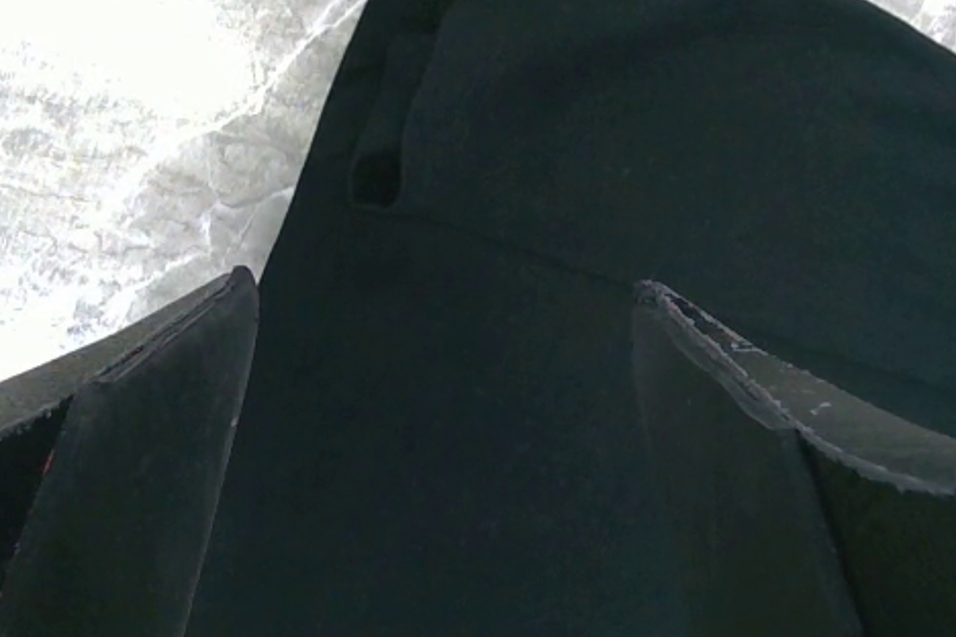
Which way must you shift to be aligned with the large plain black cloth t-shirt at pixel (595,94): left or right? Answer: right
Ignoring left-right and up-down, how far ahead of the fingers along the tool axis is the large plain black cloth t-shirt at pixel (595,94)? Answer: 0.128 m
